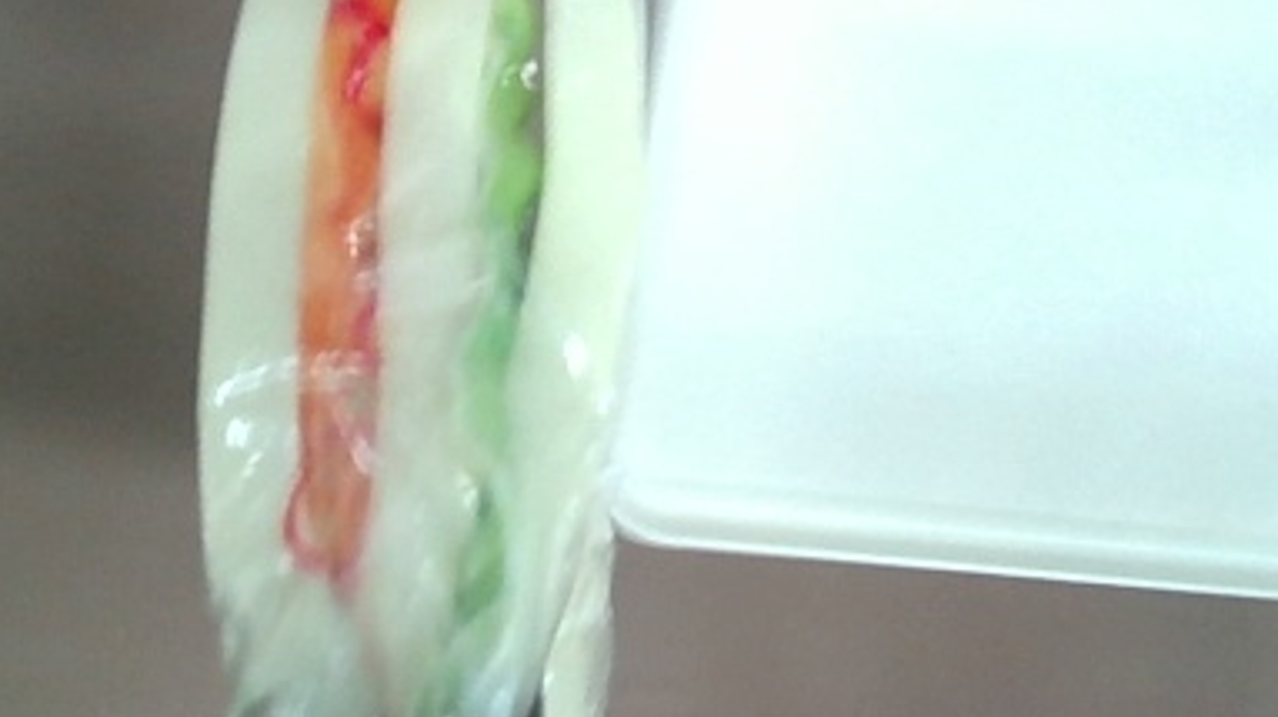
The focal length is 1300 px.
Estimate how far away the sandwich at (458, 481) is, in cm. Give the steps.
True size ≈ 4.4 cm
Opposite edges: (197, 463), (600, 491)
Size in the image = √((600 − 197)² + (491 − 463)²) = 404 px
Distance = focal length × true size / size in the image = 1300 × 4.4 / 404 = 14.2 cm
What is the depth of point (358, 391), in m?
0.14
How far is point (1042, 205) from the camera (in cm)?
40.2
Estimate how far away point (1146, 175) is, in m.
0.40
